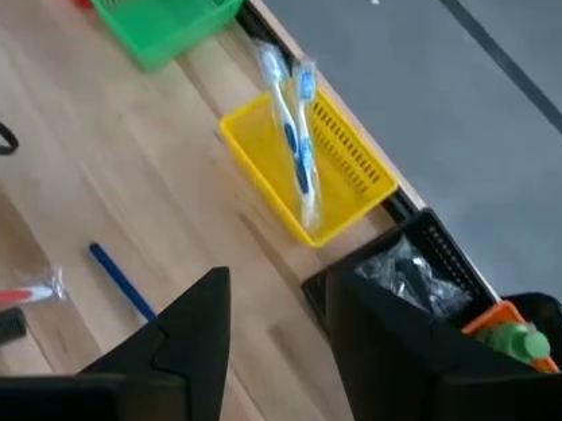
black bin position in the image ... (411, 273)
pixel of the yellow bin ... (340, 184)
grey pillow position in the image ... not in frame
3D dist the point at (514, 141) to the point at (337, 113) (centimetres) ... 144
